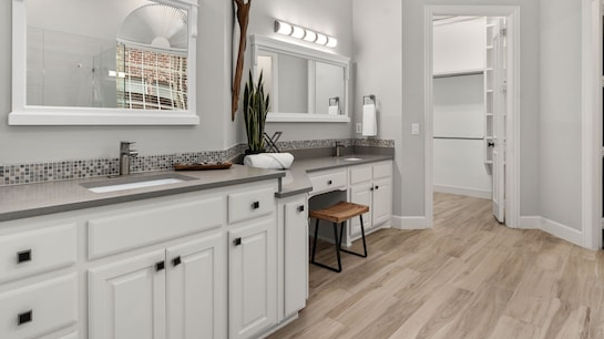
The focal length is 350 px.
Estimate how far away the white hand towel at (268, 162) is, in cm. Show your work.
Endpoints: (243, 161), (293, 161)
True size ≈ 35.6 cm
Size in pixels = 293 - 243 = 50 px
Distance = focal length · true size / size in pixels = 350 · 35.6 / 50 = 249.2 cm
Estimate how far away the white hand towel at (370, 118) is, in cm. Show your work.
Endpoints: (369, 103), (369, 136)
True size ≈ 35.6 cm
Size in pixels = 136 - 103 = 33 px
Distance = focal length · true size / size in pixels = 350 · 35.6 / 33 = 377.6 cm
